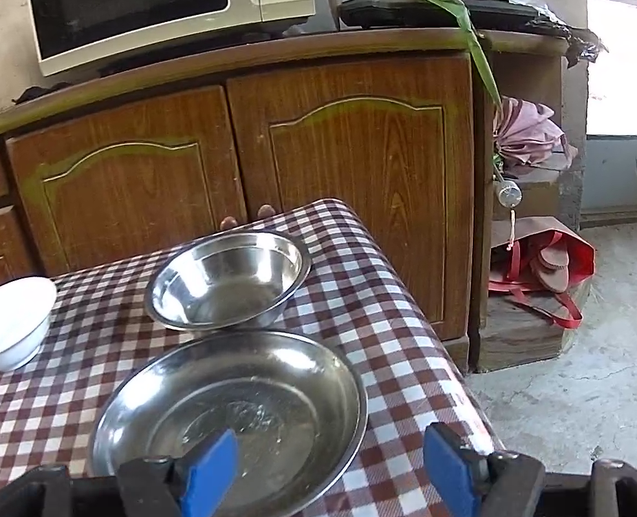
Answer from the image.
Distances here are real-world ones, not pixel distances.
The estimated distance from the point at (299, 263) to the point at (480, 155) is 44 cm.
The point at (96, 162) is at a depth of 68 cm.
The straight-line distance between the point at (511, 310) and the point at (235, 197) is 64 cm.
